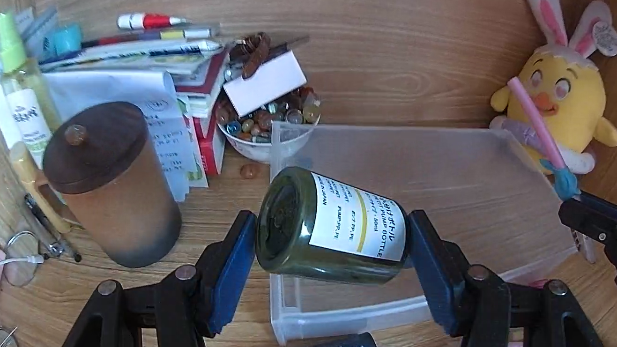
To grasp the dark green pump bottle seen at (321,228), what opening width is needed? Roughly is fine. About 4 cm.
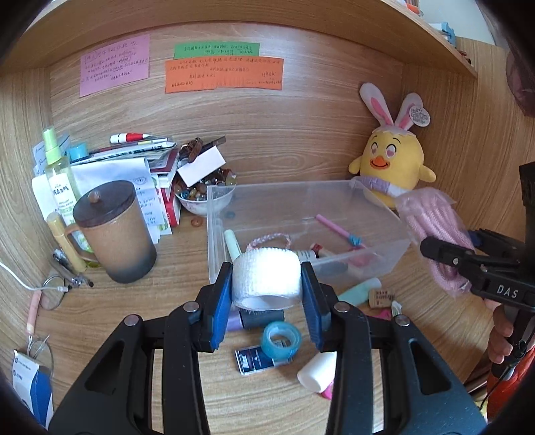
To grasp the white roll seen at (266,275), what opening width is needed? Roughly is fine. About 3 cm.
